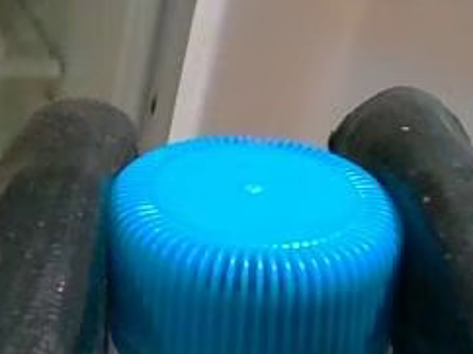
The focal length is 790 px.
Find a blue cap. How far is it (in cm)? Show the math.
Pixel: (253, 272)
Opposite edges: (111, 272), (394, 284)
Size in the image = √((394 - 111)² + (284 - 272)²) = 283 px
True size ≈ 2.5 cm
Depth = focal length × true size / size in the image = 790 × 2.5 / 283 = 7.0 cm
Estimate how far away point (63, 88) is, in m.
0.460
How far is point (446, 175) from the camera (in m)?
0.076
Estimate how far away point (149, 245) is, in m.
0.070
